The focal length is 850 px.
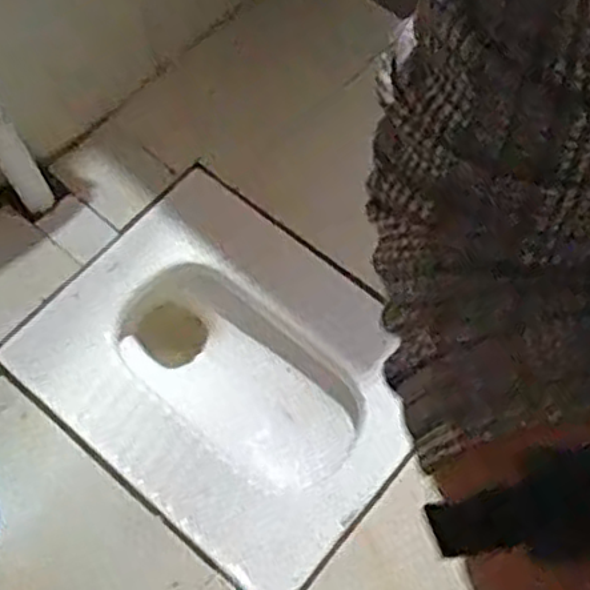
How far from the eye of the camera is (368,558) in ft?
3.910

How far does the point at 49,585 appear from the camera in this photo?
1.175 meters

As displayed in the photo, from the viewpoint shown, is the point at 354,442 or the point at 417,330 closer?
the point at 417,330

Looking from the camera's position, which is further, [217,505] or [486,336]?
[217,505]

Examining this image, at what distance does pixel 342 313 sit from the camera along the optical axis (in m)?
1.361

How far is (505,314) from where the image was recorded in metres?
0.301

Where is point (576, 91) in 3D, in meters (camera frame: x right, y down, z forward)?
(0.082, -0.060, 0.242)

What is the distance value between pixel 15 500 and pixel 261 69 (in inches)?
31.61

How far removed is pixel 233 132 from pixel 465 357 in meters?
1.270

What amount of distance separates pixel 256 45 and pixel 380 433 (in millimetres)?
686

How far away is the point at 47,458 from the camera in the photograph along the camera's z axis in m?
1.283

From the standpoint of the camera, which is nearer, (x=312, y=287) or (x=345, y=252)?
(x=312, y=287)

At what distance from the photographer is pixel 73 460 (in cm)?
129.1

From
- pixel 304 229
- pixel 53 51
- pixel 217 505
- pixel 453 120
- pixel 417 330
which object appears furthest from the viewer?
pixel 304 229

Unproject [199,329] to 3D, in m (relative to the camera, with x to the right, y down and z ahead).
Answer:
(-0.155, 0.055, 1.402)

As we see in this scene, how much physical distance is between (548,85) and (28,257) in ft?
4.055

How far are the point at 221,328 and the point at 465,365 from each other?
43.89 inches

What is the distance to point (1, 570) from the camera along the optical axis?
46.49 inches

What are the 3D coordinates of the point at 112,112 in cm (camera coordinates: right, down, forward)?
(-28.5, -28.6, 133.1)

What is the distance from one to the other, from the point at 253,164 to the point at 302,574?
0.739 meters

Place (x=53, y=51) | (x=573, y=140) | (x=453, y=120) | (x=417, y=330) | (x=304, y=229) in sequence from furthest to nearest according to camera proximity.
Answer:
(x=304, y=229)
(x=53, y=51)
(x=417, y=330)
(x=453, y=120)
(x=573, y=140)

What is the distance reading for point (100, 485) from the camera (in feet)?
4.160

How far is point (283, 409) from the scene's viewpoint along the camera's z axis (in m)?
1.341
